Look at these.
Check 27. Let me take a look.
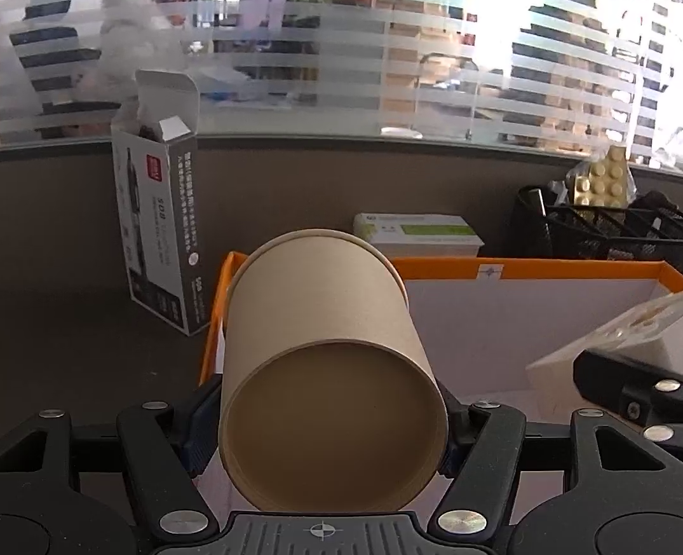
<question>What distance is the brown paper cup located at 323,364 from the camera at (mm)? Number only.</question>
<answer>95</answer>
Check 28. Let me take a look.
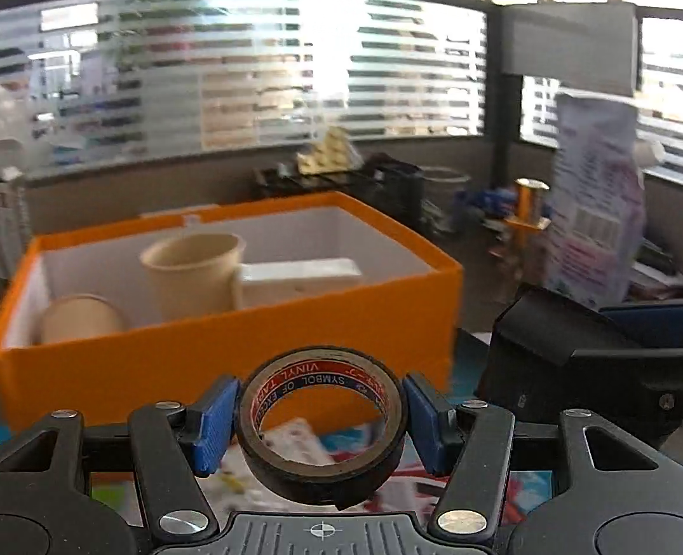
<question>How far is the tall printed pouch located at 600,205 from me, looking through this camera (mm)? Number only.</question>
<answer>340</answer>
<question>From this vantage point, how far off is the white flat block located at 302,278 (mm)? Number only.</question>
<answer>313</answer>
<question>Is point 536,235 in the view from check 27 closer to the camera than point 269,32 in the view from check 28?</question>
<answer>Yes.</answer>
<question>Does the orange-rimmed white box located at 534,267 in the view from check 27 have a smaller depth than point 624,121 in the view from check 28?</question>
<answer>Yes.</answer>
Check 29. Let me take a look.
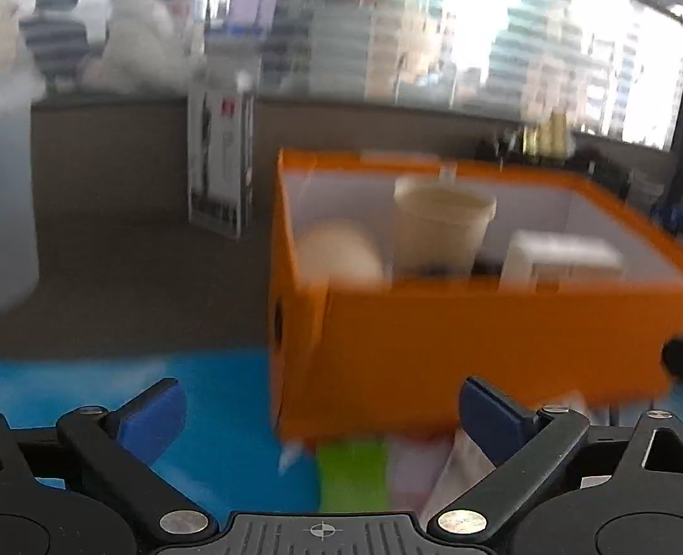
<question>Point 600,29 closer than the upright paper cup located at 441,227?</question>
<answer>No.</answer>
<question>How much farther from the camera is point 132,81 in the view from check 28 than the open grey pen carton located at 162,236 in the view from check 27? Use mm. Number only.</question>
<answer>150</answer>
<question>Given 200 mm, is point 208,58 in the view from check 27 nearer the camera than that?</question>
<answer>No.</answer>
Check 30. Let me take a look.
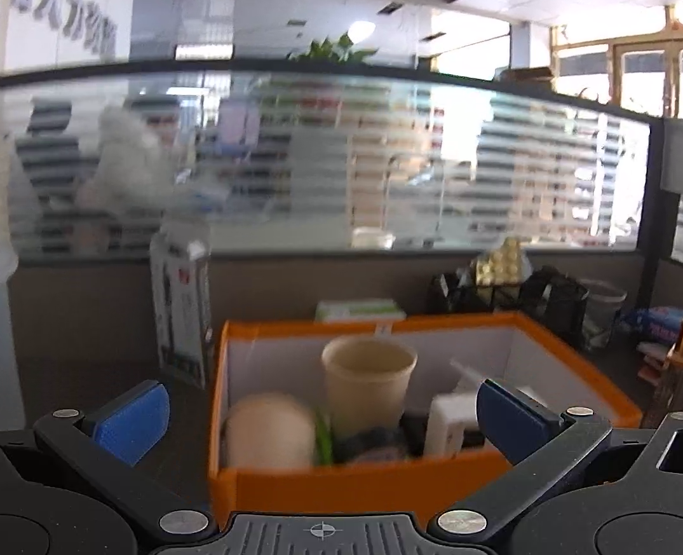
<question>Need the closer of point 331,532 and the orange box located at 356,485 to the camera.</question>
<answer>point 331,532</answer>
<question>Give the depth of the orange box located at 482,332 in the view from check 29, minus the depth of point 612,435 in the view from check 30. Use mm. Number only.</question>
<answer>135</answer>
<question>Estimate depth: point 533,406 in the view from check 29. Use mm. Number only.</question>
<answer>256</answer>
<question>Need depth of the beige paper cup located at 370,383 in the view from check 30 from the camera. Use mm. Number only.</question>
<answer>340</answer>
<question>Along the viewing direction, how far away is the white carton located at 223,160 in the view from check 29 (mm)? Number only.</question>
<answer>427</answer>
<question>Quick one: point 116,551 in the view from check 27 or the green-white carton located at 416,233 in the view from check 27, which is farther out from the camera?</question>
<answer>green-white carton located at 416,233 in the view from check 27</answer>
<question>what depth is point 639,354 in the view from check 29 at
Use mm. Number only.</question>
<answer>255</answer>
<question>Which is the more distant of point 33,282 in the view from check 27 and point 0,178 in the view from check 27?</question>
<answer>point 33,282 in the view from check 27</answer>
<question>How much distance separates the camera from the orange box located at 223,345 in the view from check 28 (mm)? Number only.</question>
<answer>237</answer>
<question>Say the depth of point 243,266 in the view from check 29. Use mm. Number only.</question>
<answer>413</answer>
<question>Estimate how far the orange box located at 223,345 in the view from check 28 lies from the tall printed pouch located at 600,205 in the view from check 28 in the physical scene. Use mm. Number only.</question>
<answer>305</answer>
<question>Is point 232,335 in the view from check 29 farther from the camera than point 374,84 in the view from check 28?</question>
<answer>No.</answer>
